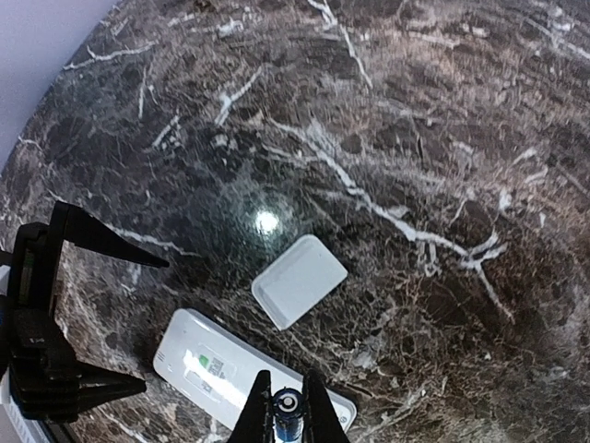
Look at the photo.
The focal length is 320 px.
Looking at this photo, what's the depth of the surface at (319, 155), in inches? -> Approximately 8.9 in
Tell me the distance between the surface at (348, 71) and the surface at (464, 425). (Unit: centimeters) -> Approximately 27.3 cm
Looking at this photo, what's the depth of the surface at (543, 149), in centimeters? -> Approximately 17.2 cm
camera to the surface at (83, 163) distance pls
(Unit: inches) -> Approximately 12.7 in
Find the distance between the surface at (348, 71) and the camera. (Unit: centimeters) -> Approximately 24.0 cm
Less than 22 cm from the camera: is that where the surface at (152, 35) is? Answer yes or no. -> No
